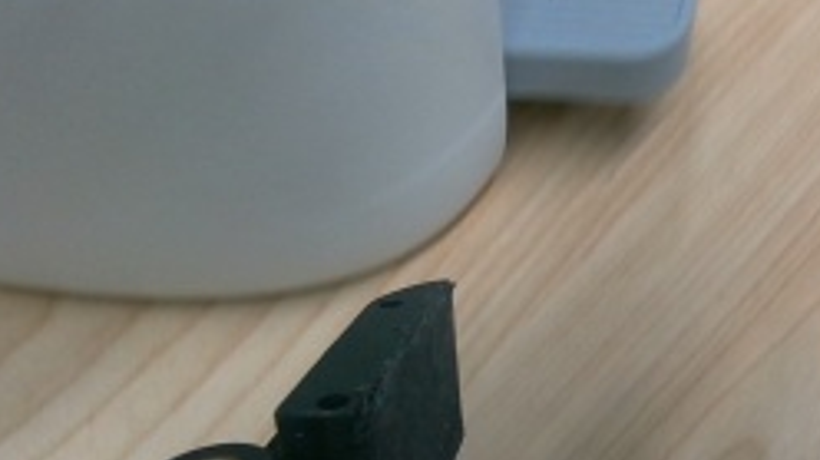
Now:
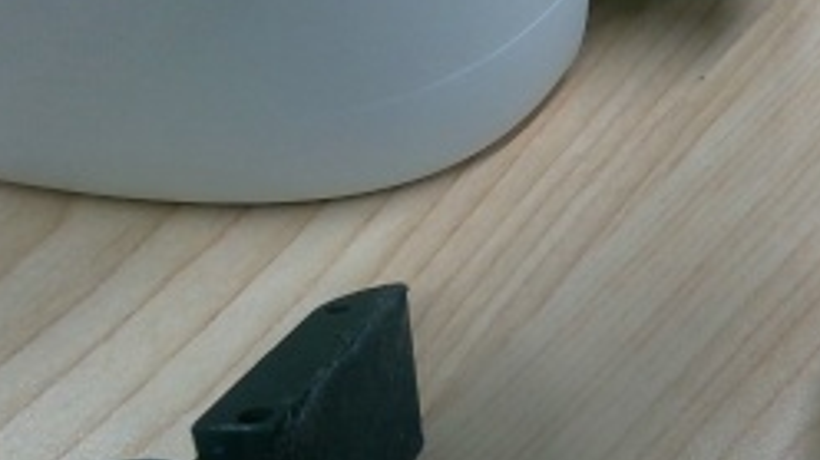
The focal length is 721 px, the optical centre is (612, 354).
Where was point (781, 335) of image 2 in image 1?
[676, 400]
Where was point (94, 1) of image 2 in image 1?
[85, 149]
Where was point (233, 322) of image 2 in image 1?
[200, 403]
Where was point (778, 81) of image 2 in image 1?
[677, 177]
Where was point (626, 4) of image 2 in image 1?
[544, 114]
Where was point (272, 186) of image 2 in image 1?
[235, 285]
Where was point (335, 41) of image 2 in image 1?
[286, 172]
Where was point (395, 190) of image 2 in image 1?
[343, 282]
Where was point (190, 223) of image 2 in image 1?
[162, 316]
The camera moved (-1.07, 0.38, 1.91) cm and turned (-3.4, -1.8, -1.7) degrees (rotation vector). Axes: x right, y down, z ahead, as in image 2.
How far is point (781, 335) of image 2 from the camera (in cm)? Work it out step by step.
Match in image 1: (676, 400)
Lens distortion: small
Without the rotation = (676, 400) rotated by (3.4, 1.8, 1.7) degrees = (698, 359)
Disparity in x = 698 - 781 = -83 px
Pixels from centre = 698 - 612 = 86 px
Depth = (focal length * move right - pixels from centre * move ahead) / disparity = (721 * (-1.07) - 86 * 1.91) / (-83) = (-771.47 - 164.26) / (-83) = -935.73 / (-83) = 11.3 cm
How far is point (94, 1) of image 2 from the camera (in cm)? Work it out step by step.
Match in image 1: (85, 149)
Lens distortion: small
Without the rotation = (85, 149) rotated by (3.4, 1.8, 1.7) degrees = (116, 92)
Disparity in y = 92 - 1 = 91 px
Pixels from centre = 92 - 354 = -262 px
Depth = (focal length * move down - pixels from centre * move ahead) / disparity = (721 * 0.38 - (-262) * 1.91) / 91 = (273.98 - (-500.42)) / 91 = 774.4 / 91 = 8.5 cm
